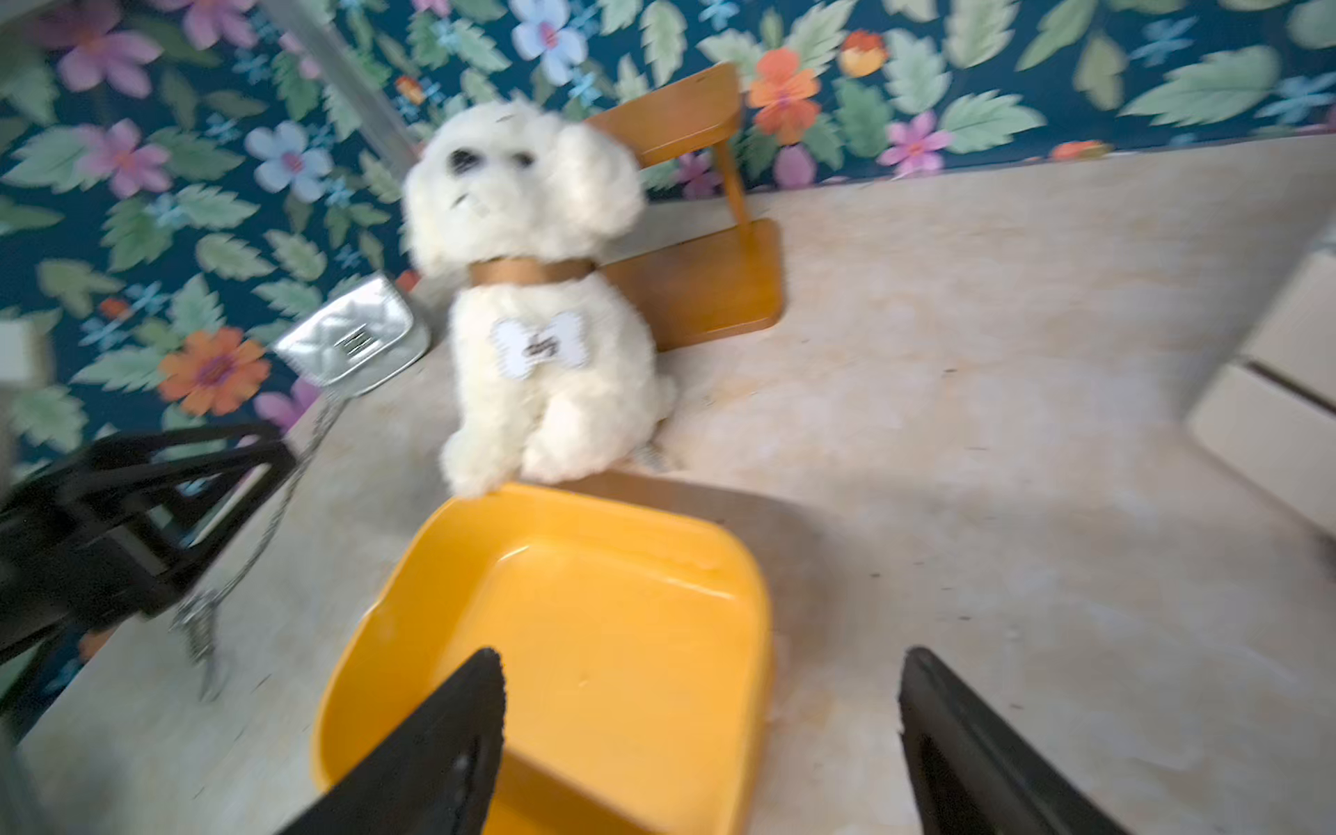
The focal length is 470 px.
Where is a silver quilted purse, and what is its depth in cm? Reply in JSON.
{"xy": [364, 337], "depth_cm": 54.3}
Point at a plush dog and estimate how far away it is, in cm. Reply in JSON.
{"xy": [522, 186], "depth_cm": 27.2}
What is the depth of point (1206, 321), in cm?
27.2
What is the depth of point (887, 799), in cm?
20.4
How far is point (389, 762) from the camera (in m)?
0.065
